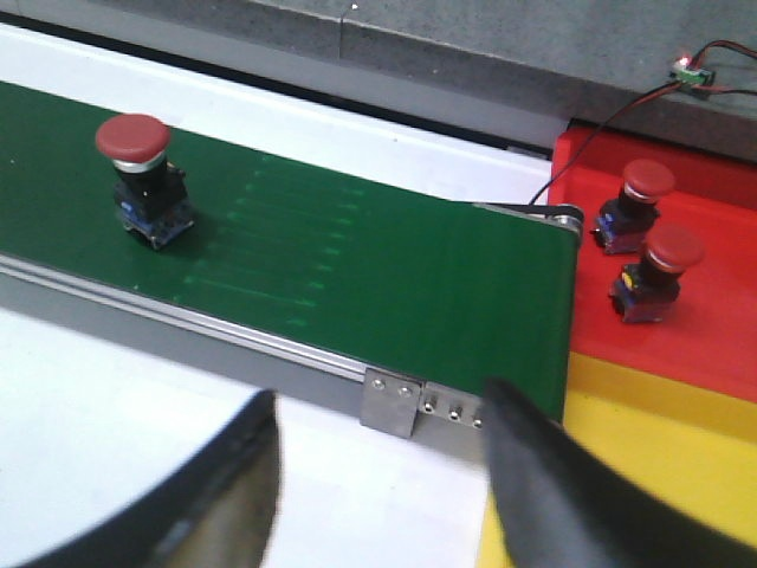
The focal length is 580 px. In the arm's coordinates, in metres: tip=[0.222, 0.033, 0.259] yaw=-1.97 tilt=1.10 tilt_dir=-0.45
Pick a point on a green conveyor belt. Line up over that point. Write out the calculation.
Green conveyor belt: pixel (440, 290)
Where the gripper would land: below the picture
Gap right in the picture ~ 0.052 m
Gap up in the picture ~ 0.181 m
Picture right, in the arm's axes = (cos(yaw), sin(yaw)) = (cos(-1.97), sin(-1.97)) = (-0.389, -0.921)
Picture up, in the arm's axes = (-sin(yaw), cos(yaw)) = (0.921, -0.389)
Move = gap right * picture right + gap up * picture up = 0.052 * (-0.389, -0.921) + 0.181 * (0.921, -0.389) = (0.146, -0.118) m
New position = tip + move = (0.222, 0.033) + (0.146, -0.118) = (0.368, -0.085) m
Distance to move = sqrt(0.146**2 + (-0.118)**2) = 0.188 m
Lined up before moving (within 0.02 m)? 0.188 >= 0.02, so no
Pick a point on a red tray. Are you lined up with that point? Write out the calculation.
Red tray: pixel (703, 346)
Where the gripper would land: below the picture
Gap right in the picture ~ 0.260 m
Gap up in the picture ~ 0.196 m
Picture right, in the arm's axes = (cos(yaw), sin(yaw)) = (cos(-1.97), sin(-1.97)) = (-0.389, -0.921)
Picture up, in the arm's axes = (-sin(yaw), cos(yaw)) = (0.921, -0.389)
Move = gap right * picture right + gap up * picture up = 0.260 * (-0.389, -0.921) + 0.196 * (0.921, -0.389) = (0.079, -0.316) m
New position = tip + move = (0.222, 0.033) + (0.079, -0.316) = (0.301, -0.283) m
Distance to move = sqrt(0.079**2 + (-0.316)**2) = 0.326 m
Lined up (within 0.02 m)? 0.326 >= 0.02, so no
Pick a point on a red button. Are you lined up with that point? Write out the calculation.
Red button: pixel (135, 139)
Where the gripper would land: below the picture
Gap right in the picture ~ -0.127 m
Gap up in the picture ~ 0.218 m
Picture right, in the arm's axes = (cos(yaw), sin(yaw)) = (cos(-1.97), sin(-1.97)) = (-0.389, -0.921)
Picture up, in the arm's axes = (-sin(yaw), cos(yaw)) = (0.921, -0.389)
Move = gap right * picture right + gap up * picture up = -0.127 * (-0.389, -0.921) + 0.218 * (0.921, -0.389) = (0.250, 0.032) m
New position = tip + move = (0.222, 0.033) + (0.250, 0.032) = (0.472, 0.065) m
Distance to move = sqrt(0.250**2 + 0.032**2) = 0.252 m
Lined up (within 0.02 m)? 0.252 >= 0.02, so no
